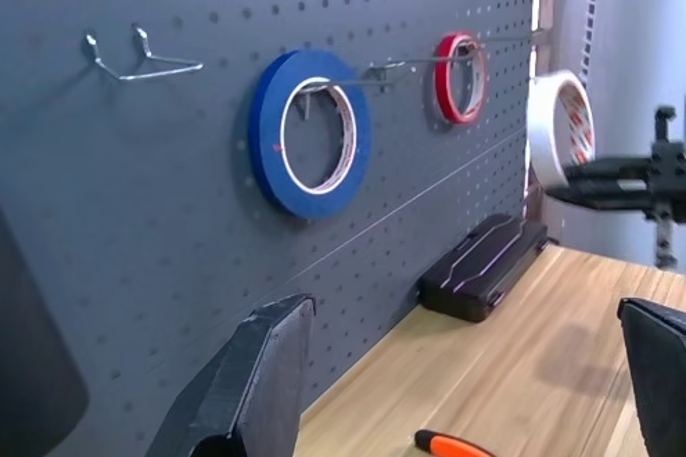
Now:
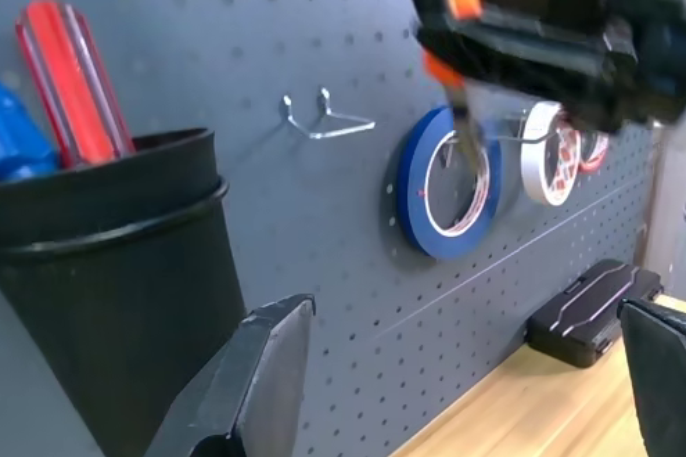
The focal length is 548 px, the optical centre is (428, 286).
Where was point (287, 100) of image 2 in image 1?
[91, 39]
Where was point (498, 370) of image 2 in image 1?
[391, 334]
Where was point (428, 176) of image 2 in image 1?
[284, 129]
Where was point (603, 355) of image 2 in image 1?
[495, 307]
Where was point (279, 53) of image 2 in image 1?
out of view
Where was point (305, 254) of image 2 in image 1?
[143, 220]
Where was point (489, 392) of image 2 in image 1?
[383, 357]
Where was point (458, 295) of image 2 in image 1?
[336, 258]
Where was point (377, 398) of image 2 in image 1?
hidden
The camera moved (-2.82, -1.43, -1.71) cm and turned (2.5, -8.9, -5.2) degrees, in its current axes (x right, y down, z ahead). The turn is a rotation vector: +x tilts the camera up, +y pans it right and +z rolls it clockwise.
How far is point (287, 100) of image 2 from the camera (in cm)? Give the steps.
Same point in image 1: (91, 39)
Lens distortion: small
Without the rotation = (91, 39) rotated by (-2.5, 8.9, 5.2) degrees = (223, 61)
Parallax in x = 223 - 287 = -64 px
Pixels from centre = 223 - 428 = -205 px
Depth = (focal length × move right - pixels from centre × move ahead) / parallax = (548 × (-2.82) - (-205) × (-1.71)) / (-64) = (-1545.36 - 350.55) / (-64) = -1895.91 / (-64) = 29.6 cm
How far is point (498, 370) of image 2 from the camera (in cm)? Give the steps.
Same point in image 1: (391, 334)
Lens distortion: small
Without the rotation = (391, 334) rotated by (-2.5, 8.9, 5.2) degrees = (471, 359)
Parallax in x = 471 - 498 = -27 px
Pixels from centre = 471 - 428 = 43 px
Depth = (focal length × move right - pixels from centre × move ahead) / parallax = (548 × (-2.82) - 43 × (-1.71)) / (-27) = (-1545.36 - (-73.53)) / (-27) = -1471.83 / (-27) = 54.5 cm
